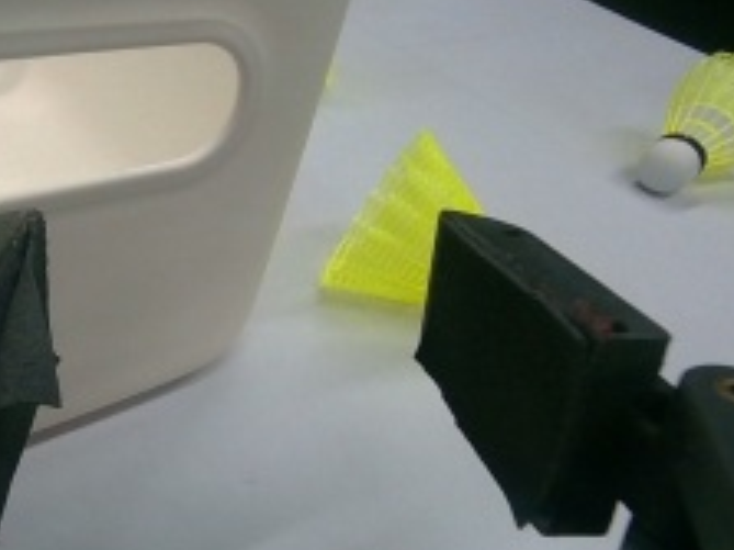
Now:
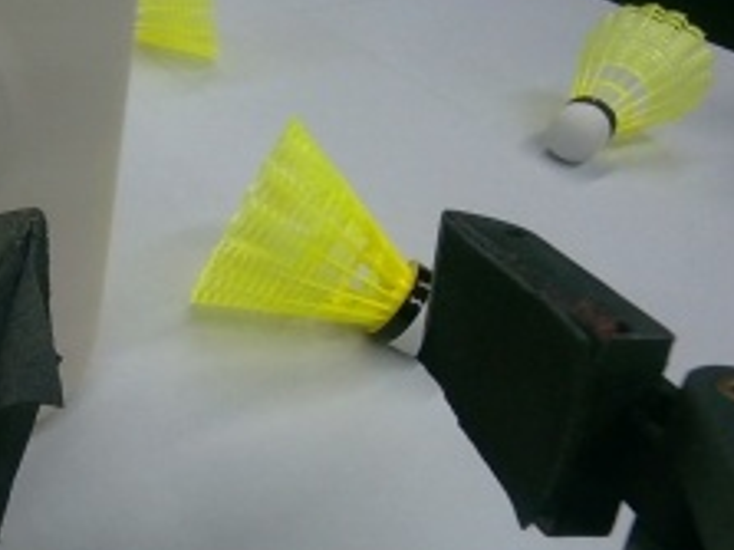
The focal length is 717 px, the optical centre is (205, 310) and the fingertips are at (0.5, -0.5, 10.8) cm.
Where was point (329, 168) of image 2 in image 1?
[454, 174]
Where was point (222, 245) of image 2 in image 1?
[346, 240]
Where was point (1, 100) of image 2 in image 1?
[257, 85]
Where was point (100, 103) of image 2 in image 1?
[309, 96]
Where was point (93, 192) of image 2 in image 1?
[288, 168]
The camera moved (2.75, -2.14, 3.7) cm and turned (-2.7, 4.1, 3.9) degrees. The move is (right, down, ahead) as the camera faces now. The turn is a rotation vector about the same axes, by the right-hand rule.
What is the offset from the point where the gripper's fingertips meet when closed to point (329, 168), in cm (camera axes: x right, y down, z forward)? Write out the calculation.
Same point in image 1: (454, 174)
Lens distortion: small
With the camera's turn undone = (454, 174) rotated by (2.7, -4.1, -3.9) degrees = (389, 127)
Disparity in x = 389 − 329 = 60 px
Pixels from centre = 389 − 205 = 184 px
Depth = (focal length × move right − pixels from centre × move ahead) ÷ disparity = (717 × 2.75 − 184 × 3.7) ÷ 60 = (1971.75 − 680.8) ÷ 60 = 1290.95 ÷ 60 = 21.5 cm
Right of the camera = (x − centre x) × depth ÷ focal length = (329 − 205) × 21.5 ÷ 717 = 3.7 cm
Down from the camera = (y − centre y) × depth ÷ focal length = (168 − 310) × 21.5 ÷ 717 = -4.3 cm
From the fingertips = (right, down, depth) − fingertips = (3.7, -4.3, 21.5) − (0.5, -0.5, 10.8) = (3.2, -3.8, 10.7) cm
If I closed now, would that point be between the fingertips? no
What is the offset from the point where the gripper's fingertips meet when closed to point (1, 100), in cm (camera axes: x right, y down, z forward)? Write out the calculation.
Same point in image 1: (257, 85)
Lens distortion: small
With the camera's turn undone = (257, 85) rotated by (2.7, -4.1, -3.9) degrees = (189, 46)
Disparity in x = 189 − 1 = 188 px
Pixels from centre = 189 − 205 = -16 px
Depth = (focal length × move right − pixels from centre × move ahead) ÷ disparity = (717 × 2.75 − (-16) × 3.7) ÷ 188 = (1971.75 − (-59.2)) ÷ 188 = 2030.95 ÷ 188 = 10.8 cm
Right of the camera = (x − centre x) × depth ÷ focal length = (1 − 205) × 10.8 ÷ 717 = -3.1 cm
Down from the camera = (y − centre y) × depth ÷ focal length = (100 − 310) × 10.8 ÷ 717 = -3.2 cm
From the fingertips = (right, down, depth) − fingertips = (-3.1, -3.2, 10.8) − (0.5, -0.5, 10.8) = (-3.6, -2.7, 0.0) cm
If I closed now, would that point be between the fingertips? no
